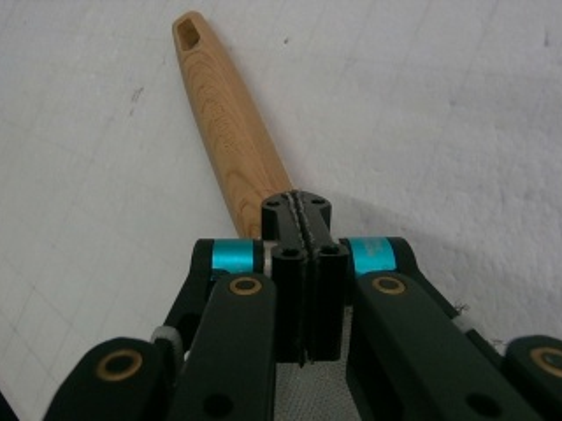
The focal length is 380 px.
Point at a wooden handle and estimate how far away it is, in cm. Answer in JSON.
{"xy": [241, 151], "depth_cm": 12.2}
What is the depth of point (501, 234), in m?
0.097
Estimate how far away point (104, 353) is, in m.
0.054
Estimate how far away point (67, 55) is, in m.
0.243
